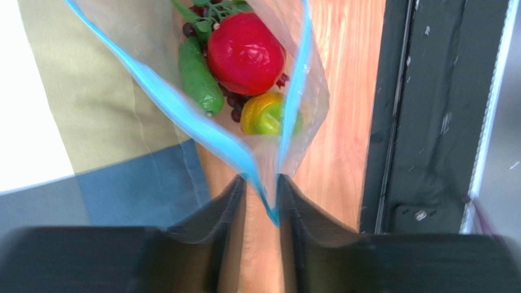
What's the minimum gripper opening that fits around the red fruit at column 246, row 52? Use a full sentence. The real-world width of the red fruit at column 246, row 52 is close to 6.6 cm.
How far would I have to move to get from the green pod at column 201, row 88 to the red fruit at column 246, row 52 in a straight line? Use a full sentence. Taking depth into account, the green pod at column 201, row 88 and the red fruit at column 246, row 52 are 5.2 cm apart.
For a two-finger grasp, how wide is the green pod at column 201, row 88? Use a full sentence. For the green pod at column 201, row 88, the width is 2.9 cm.
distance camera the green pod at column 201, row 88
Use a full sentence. Along the camera's viewing axis, the green pod at column 201, row 88 is 23.9 cm out.
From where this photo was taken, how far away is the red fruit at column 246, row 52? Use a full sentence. The distance from the camera to the red fruit at column 246, row 52 is 23.3 cm.
